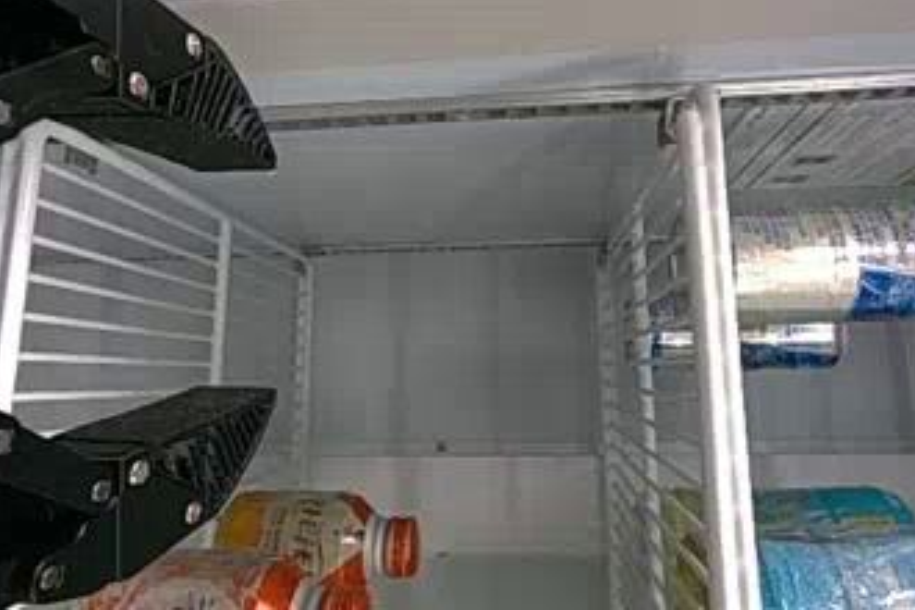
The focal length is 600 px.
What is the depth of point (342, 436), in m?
0.570
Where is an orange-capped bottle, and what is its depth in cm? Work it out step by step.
Location: (317, 528)
Edge pixels: (219, 525), (420, 548)
Apparent size = sqrt((420 - 219)^2 + (548 - 525)^2) = 202 px
Physical size ≈ 13.2 cm
Depth = focal length * physical size / apparent size = 600 * 13.2 / 202 = 39.2 cm
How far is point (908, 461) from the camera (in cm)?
49.9
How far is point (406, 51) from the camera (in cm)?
23.2
